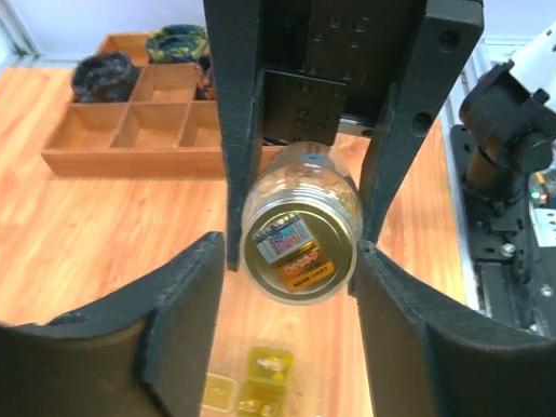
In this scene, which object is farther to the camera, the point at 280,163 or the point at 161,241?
the point at 161,241

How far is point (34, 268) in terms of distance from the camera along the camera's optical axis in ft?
1.56

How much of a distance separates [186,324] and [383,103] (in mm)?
124

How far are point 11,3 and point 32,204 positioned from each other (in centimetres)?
42.5

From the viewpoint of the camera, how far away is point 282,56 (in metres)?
0.18

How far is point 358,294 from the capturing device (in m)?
0.13

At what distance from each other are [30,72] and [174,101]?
0.29 metres

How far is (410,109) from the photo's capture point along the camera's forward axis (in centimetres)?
16.1

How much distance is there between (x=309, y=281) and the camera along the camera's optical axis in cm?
14.6

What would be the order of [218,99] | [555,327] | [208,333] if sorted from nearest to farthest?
[208,333] → [218,99] → [555,327]

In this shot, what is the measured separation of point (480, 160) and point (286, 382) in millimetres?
296

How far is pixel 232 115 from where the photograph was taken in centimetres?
17.0

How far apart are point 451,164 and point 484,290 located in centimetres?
16.7

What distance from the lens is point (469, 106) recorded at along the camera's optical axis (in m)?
0.41

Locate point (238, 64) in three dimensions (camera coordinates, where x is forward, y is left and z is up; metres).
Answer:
(0.161, 0.015, 0.055)

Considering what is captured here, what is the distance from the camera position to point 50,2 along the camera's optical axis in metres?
0.71

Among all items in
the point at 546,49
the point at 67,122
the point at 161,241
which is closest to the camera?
the point at 546,49

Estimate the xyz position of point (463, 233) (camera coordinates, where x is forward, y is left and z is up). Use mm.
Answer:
(456, -203, -28)

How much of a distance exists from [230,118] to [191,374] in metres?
0.10

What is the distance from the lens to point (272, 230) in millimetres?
141

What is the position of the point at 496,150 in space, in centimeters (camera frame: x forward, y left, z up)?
(38.1, -20.2, 5.3)

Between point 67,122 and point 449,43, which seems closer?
point 449,43

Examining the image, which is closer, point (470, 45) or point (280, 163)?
point (470, 45)
